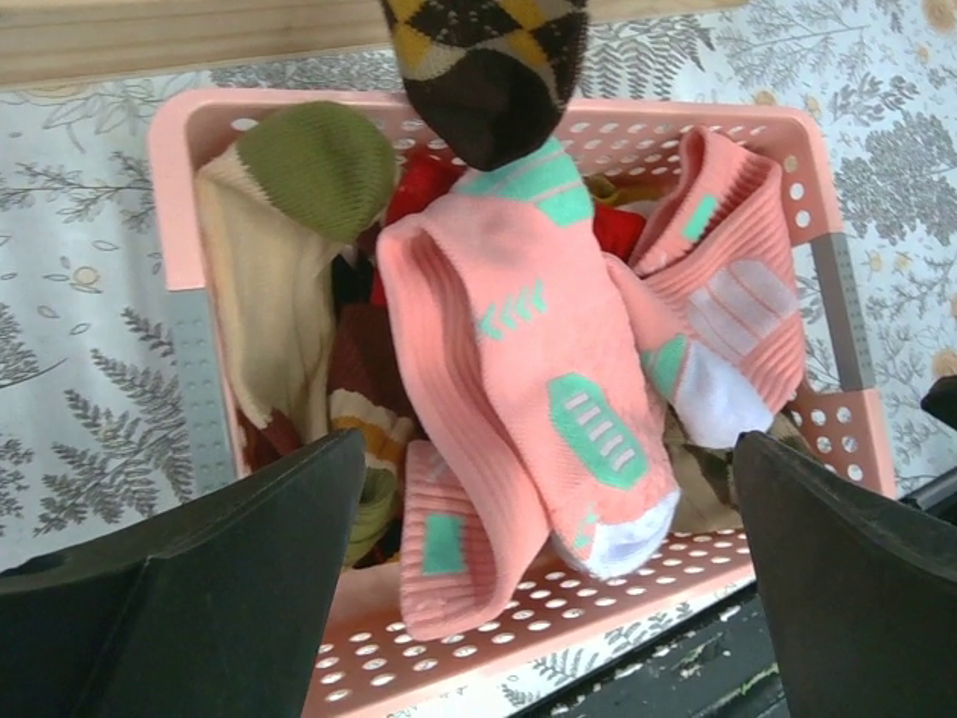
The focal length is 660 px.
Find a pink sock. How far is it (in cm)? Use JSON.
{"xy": [711, 257], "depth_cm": 31.9}
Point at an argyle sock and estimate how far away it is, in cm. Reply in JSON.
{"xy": [487, 41], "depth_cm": 19.9}
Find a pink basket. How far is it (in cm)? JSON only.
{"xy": [384, 671], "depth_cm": 22.8}
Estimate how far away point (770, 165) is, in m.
0.34
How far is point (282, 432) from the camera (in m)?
0.24
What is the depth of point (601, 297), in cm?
26.5
